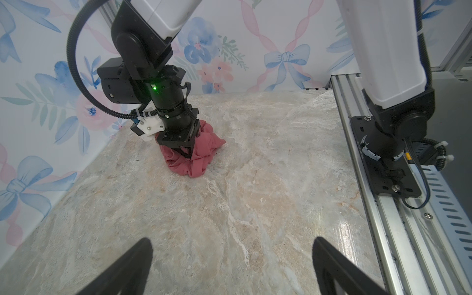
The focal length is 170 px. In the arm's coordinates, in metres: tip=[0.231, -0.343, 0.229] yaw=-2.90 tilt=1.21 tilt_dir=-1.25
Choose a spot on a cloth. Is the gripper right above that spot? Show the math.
Cloth: at (192, 166)
Spot straight below the gripper: (261, 285)
Error right in the picture: about -0.134 m
Error up in the picture: about 0.212 m
Picture right, in the arm's axes = (cos(yaw), sin(yaw)) = (cos(-2.90), sin(-2.90)) = (-0.971, -0.239)
Picture up, in the arm's axes = (-sin(yaw), cos(yaw)) = (0.239, -0.971)
Move = error right * picture right + error up * picture up = -0.134 * (-0.971, -0.239) + 0.212 * (0.239, -0.971) = (0.181, -0.174) m
Target = tip + move = (0.231, -0.343) + (0.181, -0.174) = (0.412, -0.517) m
Distance to move = sqrt(0.181^2 + (-0.174)^2) = 0.251 m
Lined up (within 0.02 m)? 0.251 >= 0.02, so no
